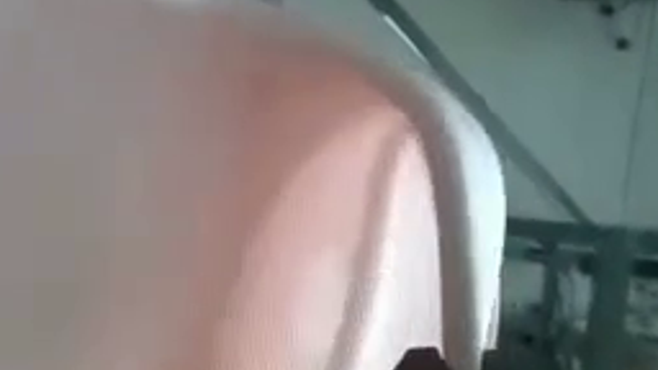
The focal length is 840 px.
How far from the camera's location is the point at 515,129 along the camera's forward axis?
3.13 metres

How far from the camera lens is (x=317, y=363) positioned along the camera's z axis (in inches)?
6.49

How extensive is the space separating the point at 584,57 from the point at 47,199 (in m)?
3.77

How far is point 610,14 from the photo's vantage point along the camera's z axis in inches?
155.60

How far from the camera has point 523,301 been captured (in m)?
3.08

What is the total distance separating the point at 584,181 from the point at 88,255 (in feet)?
12.64

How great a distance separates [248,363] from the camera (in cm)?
17.4

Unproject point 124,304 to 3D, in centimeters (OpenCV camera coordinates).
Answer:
(-4.5, 2.7, 18.8)

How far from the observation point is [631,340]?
272.0cm

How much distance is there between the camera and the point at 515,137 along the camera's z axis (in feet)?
10.27

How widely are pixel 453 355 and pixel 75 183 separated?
0.395ft

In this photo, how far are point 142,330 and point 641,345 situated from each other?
9.275 feet

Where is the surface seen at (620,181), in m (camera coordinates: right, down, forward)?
(1.543, -0.020, 4.315)

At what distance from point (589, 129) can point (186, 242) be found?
3.90m

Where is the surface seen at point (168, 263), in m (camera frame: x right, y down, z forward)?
(-0.035, 0.017, 0.186)

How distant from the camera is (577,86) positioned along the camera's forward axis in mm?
3645

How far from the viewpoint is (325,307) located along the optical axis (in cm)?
16.4
